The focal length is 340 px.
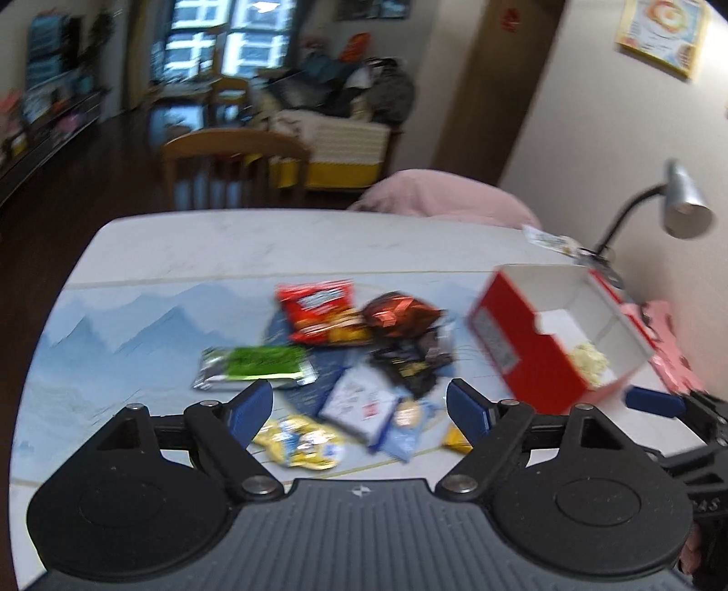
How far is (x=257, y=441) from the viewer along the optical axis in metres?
0.293

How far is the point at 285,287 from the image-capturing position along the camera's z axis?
434 millimetres

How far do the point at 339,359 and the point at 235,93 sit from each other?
14.700 ft

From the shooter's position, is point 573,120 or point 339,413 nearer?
point 339,413

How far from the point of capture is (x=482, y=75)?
6.074 ft

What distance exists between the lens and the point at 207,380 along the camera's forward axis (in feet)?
1.037

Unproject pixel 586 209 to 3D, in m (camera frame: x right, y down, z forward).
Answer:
(0.759, -0.313, 0.930)

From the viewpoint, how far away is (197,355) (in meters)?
0.354

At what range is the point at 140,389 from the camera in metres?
0.300

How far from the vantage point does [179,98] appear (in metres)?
2.505

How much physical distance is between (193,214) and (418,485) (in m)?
0.610

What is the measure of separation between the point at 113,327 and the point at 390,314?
34.7 cm

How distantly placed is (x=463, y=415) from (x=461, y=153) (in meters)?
2.573

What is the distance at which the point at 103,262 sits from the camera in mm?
411

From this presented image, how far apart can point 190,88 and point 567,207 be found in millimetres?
3431

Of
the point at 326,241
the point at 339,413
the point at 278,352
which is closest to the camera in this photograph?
the point at 339,413

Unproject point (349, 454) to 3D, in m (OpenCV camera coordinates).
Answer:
(-0.011, 0.150, 0.315)

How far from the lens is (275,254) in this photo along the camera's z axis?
51.6 cm

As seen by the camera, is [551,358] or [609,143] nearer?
[551,358]

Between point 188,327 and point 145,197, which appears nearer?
point 188,327

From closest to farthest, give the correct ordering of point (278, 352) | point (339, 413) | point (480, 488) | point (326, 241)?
point (480, 488)
point (339, 413)
point (278, 352)
point (326, 241)

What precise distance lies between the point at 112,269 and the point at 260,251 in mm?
238

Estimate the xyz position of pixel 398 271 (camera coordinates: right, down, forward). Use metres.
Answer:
(0.063, -0.053, 0.559)
